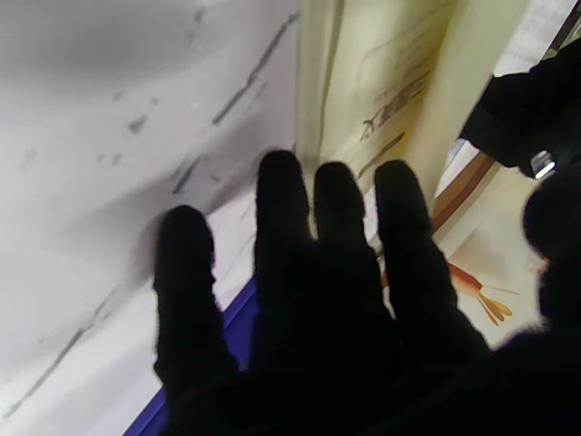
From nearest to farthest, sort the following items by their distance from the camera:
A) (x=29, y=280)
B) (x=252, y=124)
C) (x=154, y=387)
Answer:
1. (x=29, y=280)
2. (x=252, y=124)
3. (x=154, y=387)

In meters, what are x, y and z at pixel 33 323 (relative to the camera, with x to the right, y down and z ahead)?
(-0.077, 0.032, 0.104)

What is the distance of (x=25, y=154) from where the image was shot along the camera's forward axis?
76 millimetres

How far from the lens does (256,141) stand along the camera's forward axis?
13.9 centimetres

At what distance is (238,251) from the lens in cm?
18.5

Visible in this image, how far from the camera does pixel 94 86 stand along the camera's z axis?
7.9 centimetres

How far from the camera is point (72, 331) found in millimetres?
120

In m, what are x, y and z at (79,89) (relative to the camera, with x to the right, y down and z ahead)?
(-0.046, -0.028, 0.076)

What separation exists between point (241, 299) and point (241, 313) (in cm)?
1.1

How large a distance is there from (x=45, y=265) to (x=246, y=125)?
7.7 cm

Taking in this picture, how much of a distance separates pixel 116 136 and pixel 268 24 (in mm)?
58

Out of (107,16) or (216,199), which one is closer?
(107,16)

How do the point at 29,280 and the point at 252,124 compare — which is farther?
the point at 252,124

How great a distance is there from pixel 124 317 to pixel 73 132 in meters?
0.09

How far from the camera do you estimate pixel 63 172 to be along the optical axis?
8.5 cm

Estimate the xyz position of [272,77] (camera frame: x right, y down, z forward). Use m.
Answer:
(-0.006, -0.052, 0.123)

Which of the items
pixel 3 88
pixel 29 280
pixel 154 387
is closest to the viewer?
pixel 3 88

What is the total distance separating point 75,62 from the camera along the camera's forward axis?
0.239 feet

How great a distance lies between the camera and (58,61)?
0.07 metres

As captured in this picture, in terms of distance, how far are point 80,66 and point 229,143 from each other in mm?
57

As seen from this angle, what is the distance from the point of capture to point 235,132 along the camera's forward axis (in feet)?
0.41

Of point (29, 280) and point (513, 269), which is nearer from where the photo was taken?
point (29, 280)

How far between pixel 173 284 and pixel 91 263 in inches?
1.32
